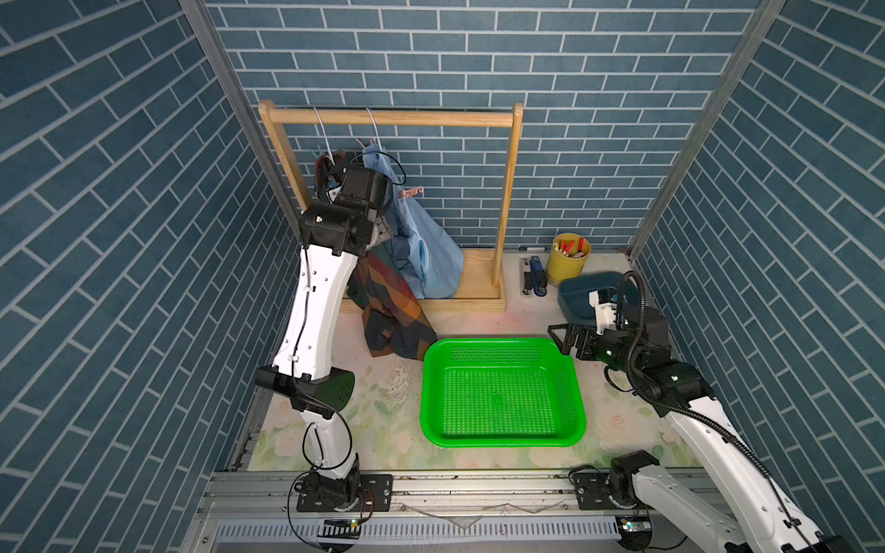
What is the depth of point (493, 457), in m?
0.804
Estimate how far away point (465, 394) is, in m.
0.899
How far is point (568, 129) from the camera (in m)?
0.926
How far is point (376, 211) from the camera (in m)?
0.540
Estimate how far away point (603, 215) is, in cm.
115.1
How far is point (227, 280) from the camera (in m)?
0.828
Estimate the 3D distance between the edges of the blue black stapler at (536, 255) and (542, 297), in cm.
14.9
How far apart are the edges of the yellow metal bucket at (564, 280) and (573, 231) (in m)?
0.162
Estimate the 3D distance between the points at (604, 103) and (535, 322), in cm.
62.5
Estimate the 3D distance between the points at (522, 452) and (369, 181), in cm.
69.7
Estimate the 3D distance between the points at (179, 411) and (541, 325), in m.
0.903
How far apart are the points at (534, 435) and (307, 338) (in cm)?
62.0
